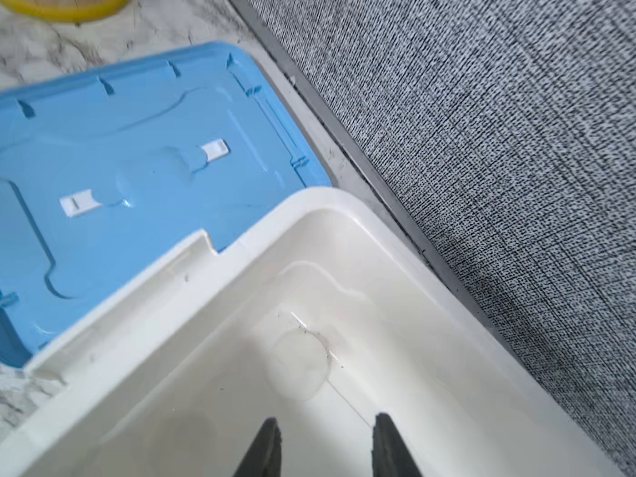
To set a sponge in the opposite half of the image from the white plastic latch near (214,148), should the robot put it in the left or right half?
Right.
Should a rope on the white plastic latch near (214,148) be pulled leftwards to centre it in the frame?
No.
